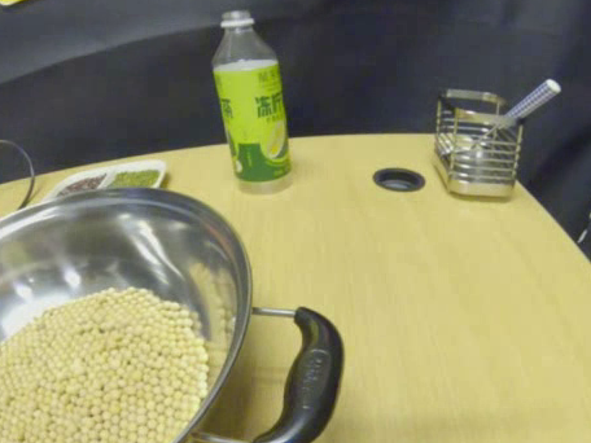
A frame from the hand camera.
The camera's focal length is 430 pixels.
The z-distance from the camera to the table seen at (503, 346) is twenty-three centimetres.
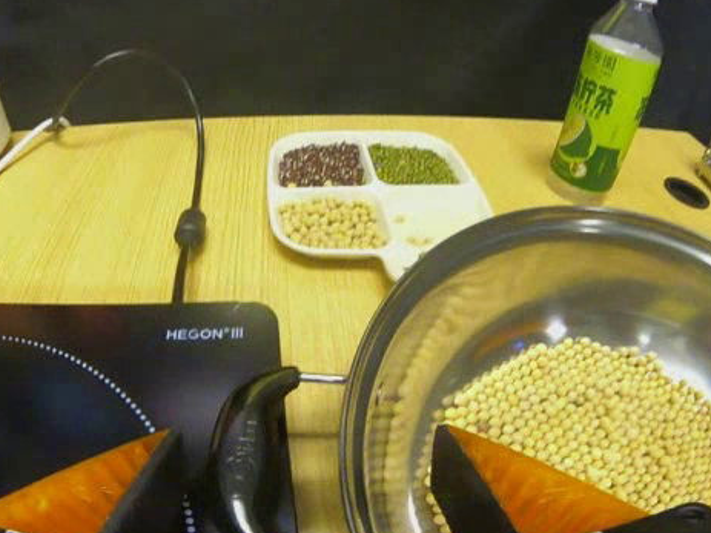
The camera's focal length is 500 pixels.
The z-distance from the camera to the steel pot seen at (650, 286) is twenty-two centimetres.
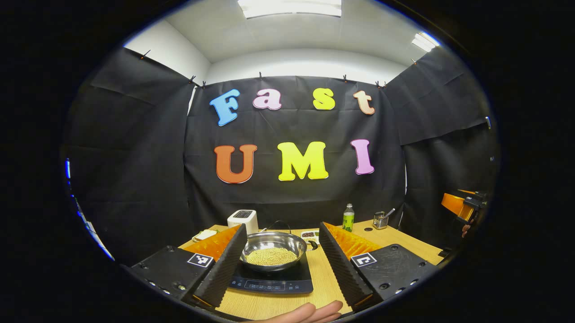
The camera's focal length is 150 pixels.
The z-distance from the camera to the metal cup seen at (380, 220) is fifty-nine centimetres.
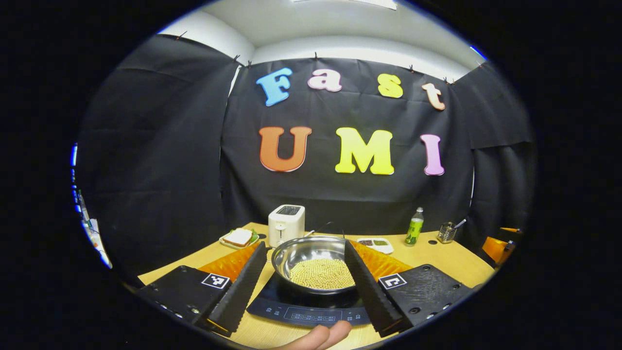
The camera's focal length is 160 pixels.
The z-distance from the camera to the pot seen at (311, 260) is forty-one centimetres.
